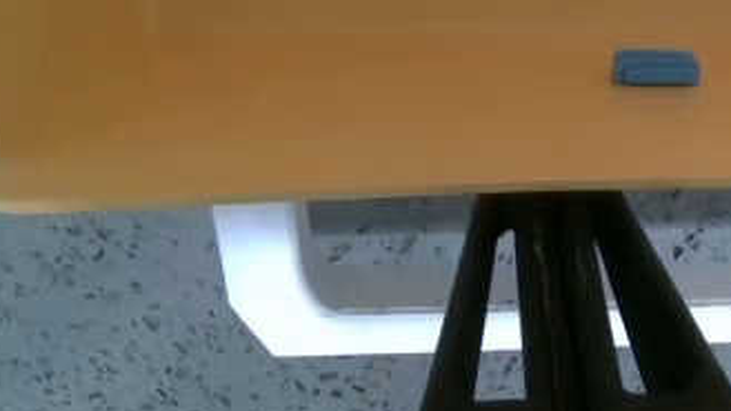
What is the distance between the camera and the point at (x=592, y=332)?
I'd say 8.2 cm.

From the camera's viewpoint, is the point at (x=632, y=127) closer in than the point at (x=594, y=27)? Reply YES or NO.
YES

Compare the depth of the handle seen at (x=267, y=274) and the point at (x=727, y=405). Which is farther?
The handle seen at (x=267, y=274) is farther.

From the viewpoint of this shot, is the point at (x=467, y=45) under 27 cm away? Reply YES or NO.
YES

At what distance from the camera does the point at (x=563, y=196) appear?
Maybe 10.4 cm.

Estimate how far from the lens the point at (x=267, y=25) is.
The point at (x=267, y=25) sits about 13.8 cm away.

Please estimate how far the point at (x=563, y=196) lies from the point at (x=467, y=45).
approx 4.2 cm

